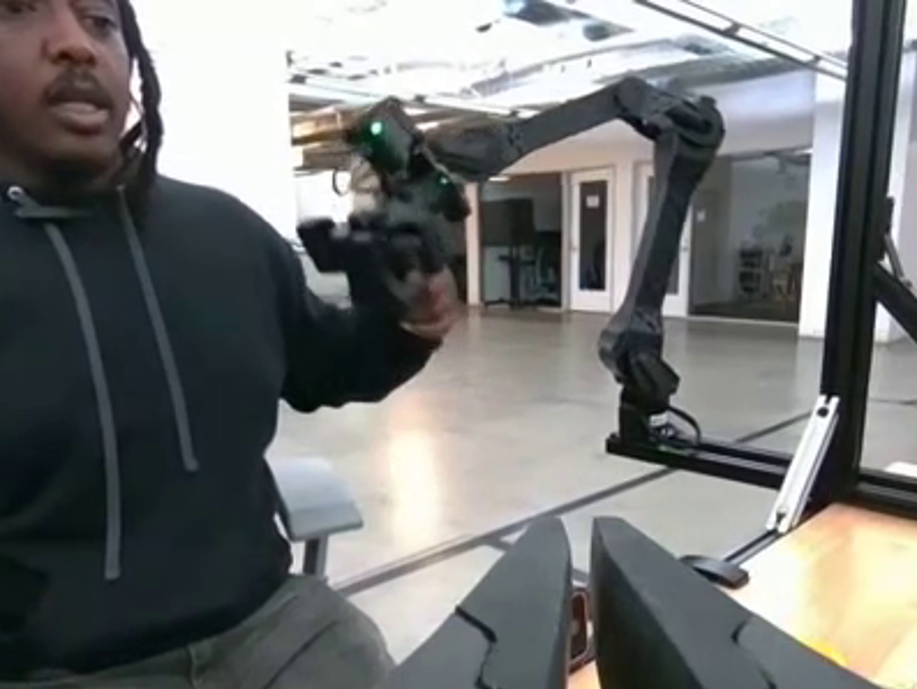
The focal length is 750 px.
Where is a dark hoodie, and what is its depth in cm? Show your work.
Location: (70, 507)
Edges: (82, 670), (112, 194)
Span in the image = sqrt((112 - 82)^2 + (670 - 194)^2) = 477 px
Real span ≈ 35.4 cm
Depth = focal length * real span / span in the image = 750 * 35.4 / 477 = 55.7 cm
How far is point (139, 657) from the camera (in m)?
0.569
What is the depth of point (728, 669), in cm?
6.2
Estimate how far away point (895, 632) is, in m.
0.508
